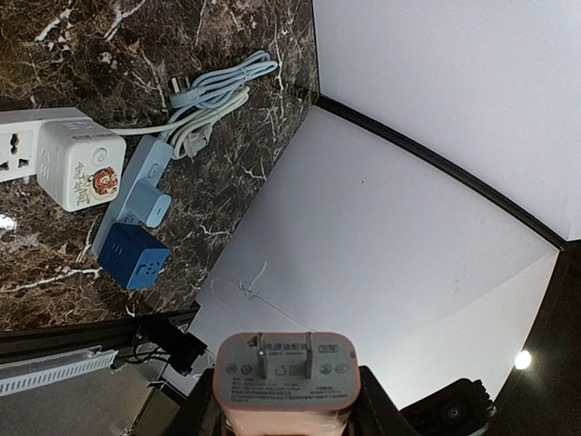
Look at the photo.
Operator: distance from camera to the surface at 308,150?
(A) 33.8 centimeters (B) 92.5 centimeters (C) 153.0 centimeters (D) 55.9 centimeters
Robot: (B)
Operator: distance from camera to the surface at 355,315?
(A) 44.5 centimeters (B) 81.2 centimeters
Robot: (B)
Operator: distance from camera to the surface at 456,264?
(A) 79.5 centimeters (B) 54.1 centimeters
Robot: (A)
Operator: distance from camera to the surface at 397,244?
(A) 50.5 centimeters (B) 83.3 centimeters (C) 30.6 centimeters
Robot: (B)
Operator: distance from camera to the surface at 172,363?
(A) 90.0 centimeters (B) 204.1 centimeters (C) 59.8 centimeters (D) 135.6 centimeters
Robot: (C)
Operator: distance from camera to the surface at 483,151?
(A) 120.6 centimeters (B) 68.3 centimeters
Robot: (B)
